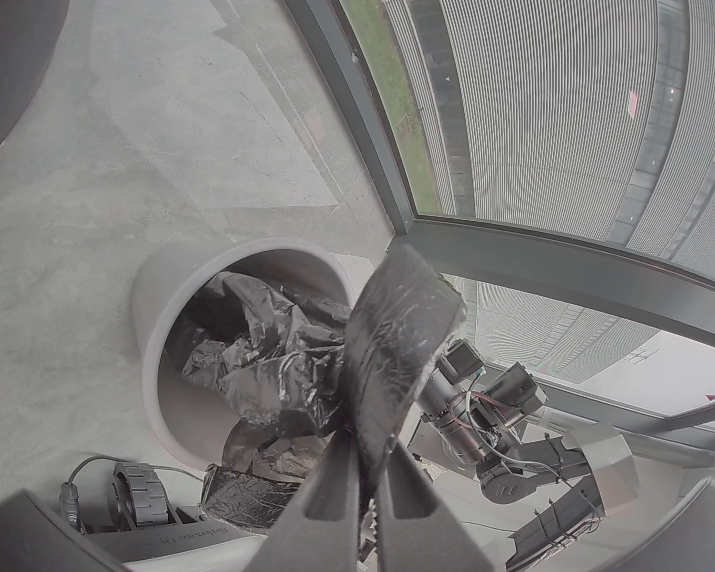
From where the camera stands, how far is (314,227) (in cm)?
52.3

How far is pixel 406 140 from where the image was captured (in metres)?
0.58

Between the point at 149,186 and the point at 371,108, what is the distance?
0.48 meters

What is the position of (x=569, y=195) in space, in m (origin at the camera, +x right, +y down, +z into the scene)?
(0.494, -0.218, 0.451)

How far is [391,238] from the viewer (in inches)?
31.25

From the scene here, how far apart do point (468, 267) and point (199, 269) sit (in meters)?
0.65

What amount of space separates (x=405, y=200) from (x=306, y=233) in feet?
1.18

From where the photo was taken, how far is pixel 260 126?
362 mm

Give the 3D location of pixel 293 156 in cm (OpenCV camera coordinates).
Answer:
(-12.1, -24.4, 43.2)

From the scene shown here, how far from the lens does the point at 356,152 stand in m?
0.57

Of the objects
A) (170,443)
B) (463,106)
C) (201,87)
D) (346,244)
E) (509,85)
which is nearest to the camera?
(170,443)

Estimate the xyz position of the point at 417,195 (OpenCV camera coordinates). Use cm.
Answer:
(18.1, -27.7, 72.6)

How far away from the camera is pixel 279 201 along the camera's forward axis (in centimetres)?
43.6

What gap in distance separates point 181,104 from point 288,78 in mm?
208

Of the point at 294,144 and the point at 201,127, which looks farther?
the point at 294,144

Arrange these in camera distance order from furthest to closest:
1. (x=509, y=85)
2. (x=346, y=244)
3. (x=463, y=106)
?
(x=346, y=244), (x=463, y=106), (x=509, y=85)

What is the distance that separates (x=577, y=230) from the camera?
0.51 meters

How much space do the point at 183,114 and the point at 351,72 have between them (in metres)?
0.35

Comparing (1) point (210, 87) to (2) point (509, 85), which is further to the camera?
(2) point (509, 85)

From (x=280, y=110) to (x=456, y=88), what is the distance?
347 mm

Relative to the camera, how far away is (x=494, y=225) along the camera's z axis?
65.7 cm

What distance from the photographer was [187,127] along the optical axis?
0.27 metres

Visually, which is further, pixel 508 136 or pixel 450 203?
pixel 450 203
